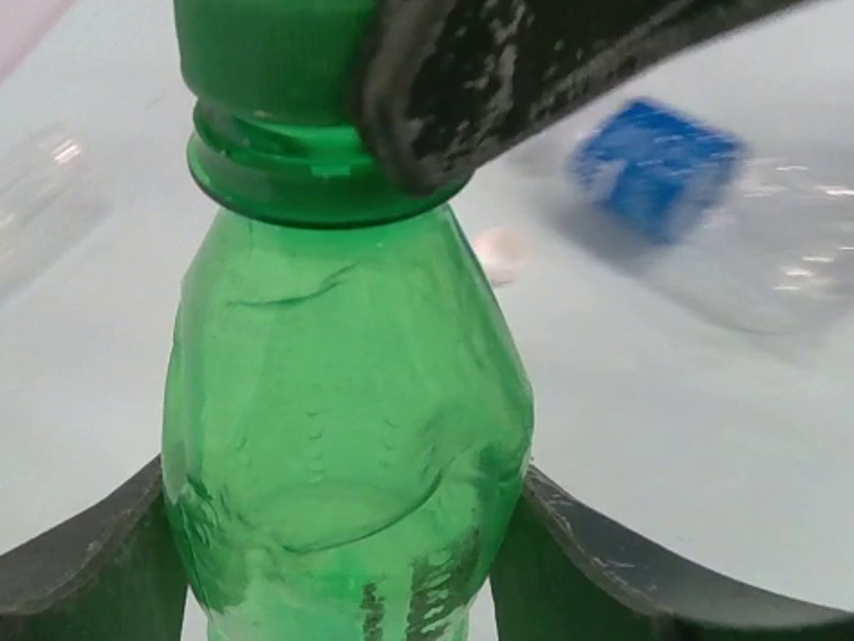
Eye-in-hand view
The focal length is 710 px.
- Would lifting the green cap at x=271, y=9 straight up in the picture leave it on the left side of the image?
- yes
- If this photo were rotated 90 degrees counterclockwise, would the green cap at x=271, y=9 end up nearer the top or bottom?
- bottom
